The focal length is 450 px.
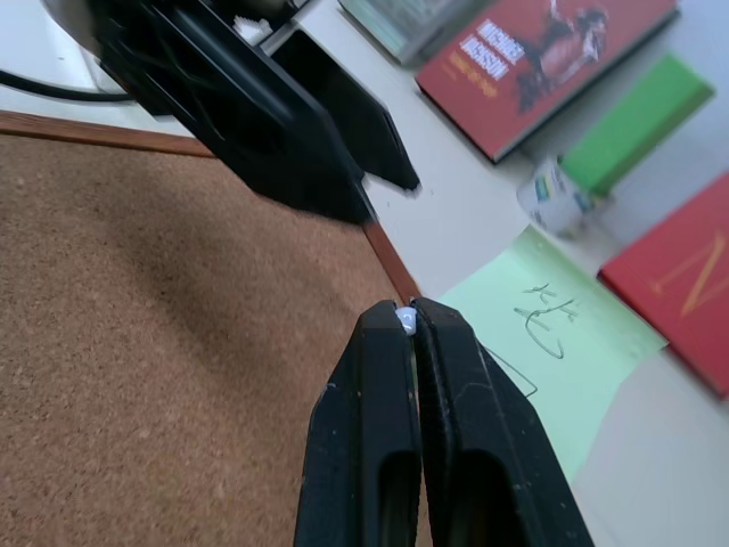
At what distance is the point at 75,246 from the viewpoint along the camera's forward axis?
0.685 feet

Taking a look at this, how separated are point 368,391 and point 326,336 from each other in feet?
0.59

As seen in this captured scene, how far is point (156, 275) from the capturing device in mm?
220

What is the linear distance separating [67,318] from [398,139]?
0.15 m

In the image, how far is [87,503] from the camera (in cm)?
14.6

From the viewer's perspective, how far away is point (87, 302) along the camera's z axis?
193 mm

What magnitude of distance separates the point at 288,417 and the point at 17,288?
0.12 metres

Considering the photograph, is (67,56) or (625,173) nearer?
(67,56)

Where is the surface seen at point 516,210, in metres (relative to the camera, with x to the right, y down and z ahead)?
(0.181, -0.073, 0.516)

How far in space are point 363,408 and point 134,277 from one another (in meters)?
0.19

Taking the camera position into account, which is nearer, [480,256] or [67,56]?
[67,56]

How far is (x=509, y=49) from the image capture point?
0.57 m

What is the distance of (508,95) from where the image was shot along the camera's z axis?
22.02 inches

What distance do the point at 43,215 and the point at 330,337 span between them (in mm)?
153

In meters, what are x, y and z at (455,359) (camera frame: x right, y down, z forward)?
(0.015, 0.014, 0.071)

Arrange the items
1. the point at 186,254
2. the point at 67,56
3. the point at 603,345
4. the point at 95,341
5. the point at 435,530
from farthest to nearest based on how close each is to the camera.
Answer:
1. the point at 603,345
2. the point at 67,56
3. the point at 186,254
4. the point at 95,341
5. the point at 435,530

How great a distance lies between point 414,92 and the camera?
61.8 cm

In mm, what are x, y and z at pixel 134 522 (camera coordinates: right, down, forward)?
(-76, 84, 149)

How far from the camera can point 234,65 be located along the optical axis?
108 millimetres

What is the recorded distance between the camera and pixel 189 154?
0.30 meters

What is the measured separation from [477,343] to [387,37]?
685mm

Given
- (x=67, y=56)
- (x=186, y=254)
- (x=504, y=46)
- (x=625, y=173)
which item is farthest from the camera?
(x=504, y=46)

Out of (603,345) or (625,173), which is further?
(625,173)
